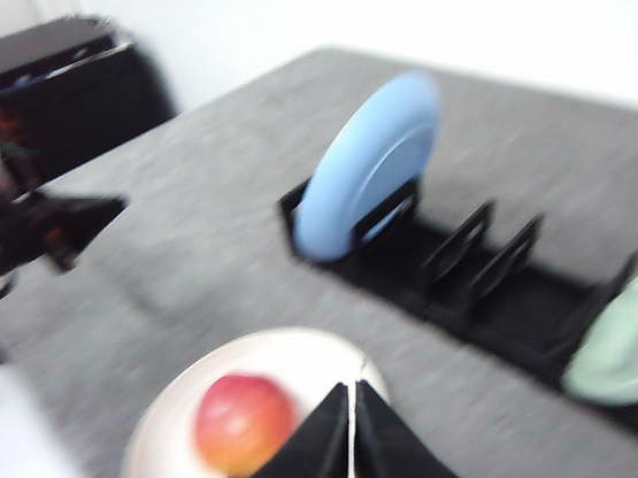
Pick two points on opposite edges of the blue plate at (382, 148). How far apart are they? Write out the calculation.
Actual size ≈ 19.5 cm
Edges: (295, 244), (436, 90)
Size in pixels = √((436 - 295)² + (244 - 90)²) = 209 px
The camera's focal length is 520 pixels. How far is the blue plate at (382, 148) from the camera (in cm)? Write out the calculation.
Distance = focal length · actual size / size in pixels = 520 · 19.5 / 209 = 48.5 cm
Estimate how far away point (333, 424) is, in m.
0.100
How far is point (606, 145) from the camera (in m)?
0.673
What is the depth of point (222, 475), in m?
0.373
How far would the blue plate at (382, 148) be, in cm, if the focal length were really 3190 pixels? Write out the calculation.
Distance = focal length · actual size / size in pixels = 3190 · 19.5 / 209 = 297.6 cm
